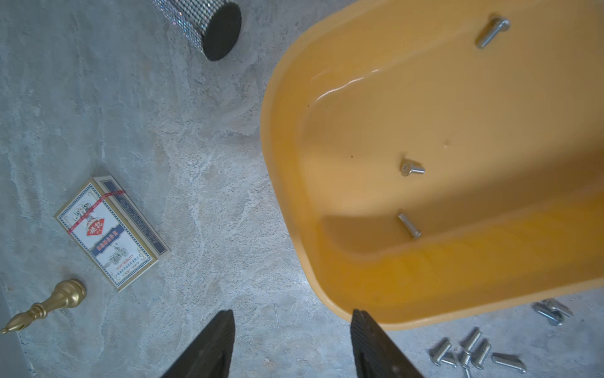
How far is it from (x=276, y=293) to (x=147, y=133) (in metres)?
0.178

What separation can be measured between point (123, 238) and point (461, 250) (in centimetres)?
27.6

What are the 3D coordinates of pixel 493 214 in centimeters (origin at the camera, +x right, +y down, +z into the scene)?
(15.3, 1.3, 16.3)

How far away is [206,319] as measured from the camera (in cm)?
21.7

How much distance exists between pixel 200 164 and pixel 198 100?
49mm

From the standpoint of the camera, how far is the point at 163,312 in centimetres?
22.2

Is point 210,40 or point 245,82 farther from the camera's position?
point 245,82

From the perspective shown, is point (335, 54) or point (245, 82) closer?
point (335, 54)

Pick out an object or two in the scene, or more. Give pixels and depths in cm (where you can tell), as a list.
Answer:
- card box [111,232]: 18.8 cm
- glittery silver tube [202,22]: 12.9 cm
- yellow storage box [425,294]

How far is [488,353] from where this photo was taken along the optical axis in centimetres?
19.1

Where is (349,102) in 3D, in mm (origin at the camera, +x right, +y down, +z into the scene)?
(41, -66, 160)

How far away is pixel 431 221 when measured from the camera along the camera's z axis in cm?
17.0

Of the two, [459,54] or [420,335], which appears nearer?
[459,54]

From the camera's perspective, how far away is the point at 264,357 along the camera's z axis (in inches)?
8.62

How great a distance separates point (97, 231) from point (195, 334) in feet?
0.436

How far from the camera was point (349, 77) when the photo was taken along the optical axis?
0.154 m

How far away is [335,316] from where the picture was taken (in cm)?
20.1

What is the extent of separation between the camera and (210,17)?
5.03 inches
